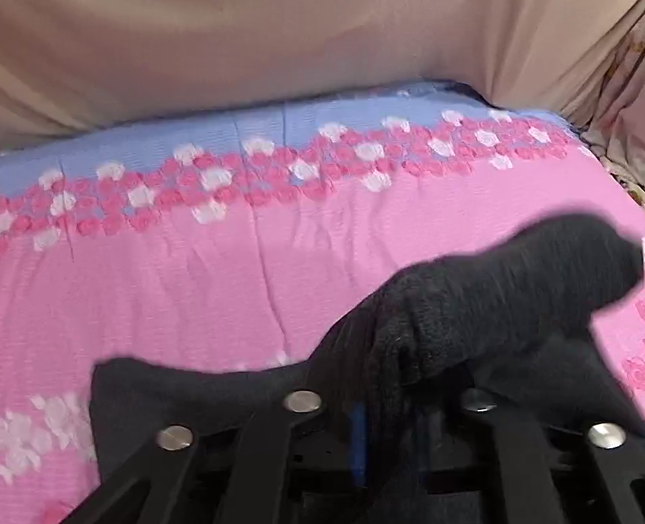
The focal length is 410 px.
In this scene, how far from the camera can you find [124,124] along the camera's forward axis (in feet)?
1.716

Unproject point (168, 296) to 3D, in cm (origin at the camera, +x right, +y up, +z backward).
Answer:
(-13.8, -3.2, -35.3)

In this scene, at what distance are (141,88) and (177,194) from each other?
15.6 cm

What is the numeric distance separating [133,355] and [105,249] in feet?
0.426

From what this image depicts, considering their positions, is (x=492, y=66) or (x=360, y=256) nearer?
(x=360, y=256)

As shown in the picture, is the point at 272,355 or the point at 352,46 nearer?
the point at 272,355

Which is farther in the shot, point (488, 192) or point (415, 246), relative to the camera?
point (488, 192)

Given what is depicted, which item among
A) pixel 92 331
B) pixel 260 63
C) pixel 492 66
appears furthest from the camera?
pixel 492 66

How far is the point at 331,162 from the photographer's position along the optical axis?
497 millimetres

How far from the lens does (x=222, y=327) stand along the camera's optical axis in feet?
1.103

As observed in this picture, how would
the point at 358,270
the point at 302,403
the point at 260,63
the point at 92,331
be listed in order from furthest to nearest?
the point at 260,63 → the point at 358,270 → the point at 92,331 → the point at 302,403

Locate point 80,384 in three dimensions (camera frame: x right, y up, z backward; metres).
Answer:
(-0.199, -0.102, -0.286)

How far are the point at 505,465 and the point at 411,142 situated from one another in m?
0.516

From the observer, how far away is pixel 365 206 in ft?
1.465

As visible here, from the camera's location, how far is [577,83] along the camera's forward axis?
0.586 meters

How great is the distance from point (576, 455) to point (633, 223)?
1.833 ft

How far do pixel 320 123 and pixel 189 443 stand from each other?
0.524 meters

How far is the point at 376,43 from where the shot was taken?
1.611 ft

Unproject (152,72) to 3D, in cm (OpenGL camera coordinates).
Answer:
(-21.4, 21.8, -43.5)

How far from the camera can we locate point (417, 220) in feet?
1.437

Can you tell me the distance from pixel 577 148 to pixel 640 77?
0.184 meters

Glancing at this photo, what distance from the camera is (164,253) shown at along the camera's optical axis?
0.387 metres

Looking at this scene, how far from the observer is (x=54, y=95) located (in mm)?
431
